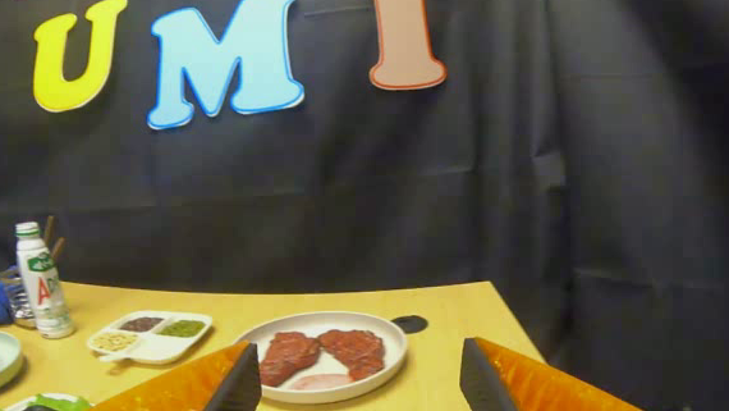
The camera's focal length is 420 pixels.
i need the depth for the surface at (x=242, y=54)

71.4 centimetres

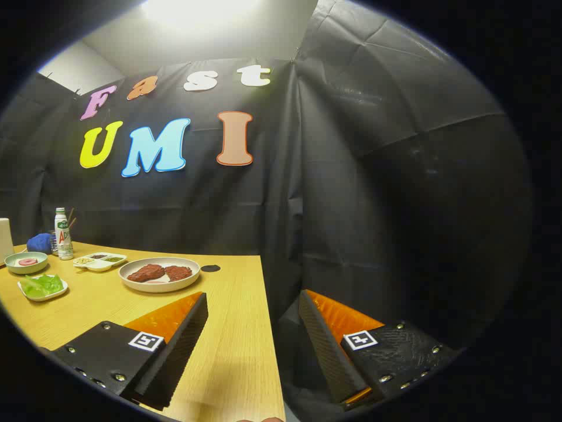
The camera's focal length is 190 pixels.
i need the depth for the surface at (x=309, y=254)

74.9 centimetres

